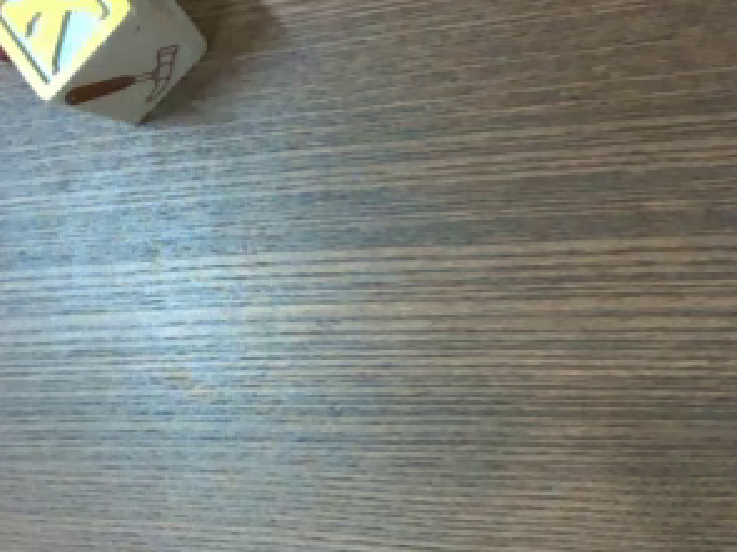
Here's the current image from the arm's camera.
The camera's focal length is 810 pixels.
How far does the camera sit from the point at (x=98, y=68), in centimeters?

18.5 centimeters.

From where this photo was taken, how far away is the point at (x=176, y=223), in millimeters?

It's roughly 207 millimeters from the lens.

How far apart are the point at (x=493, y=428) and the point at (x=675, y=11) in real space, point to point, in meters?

Close to 0.096 meters.

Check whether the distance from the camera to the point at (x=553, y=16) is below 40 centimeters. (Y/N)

Y

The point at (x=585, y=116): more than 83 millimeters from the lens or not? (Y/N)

Y

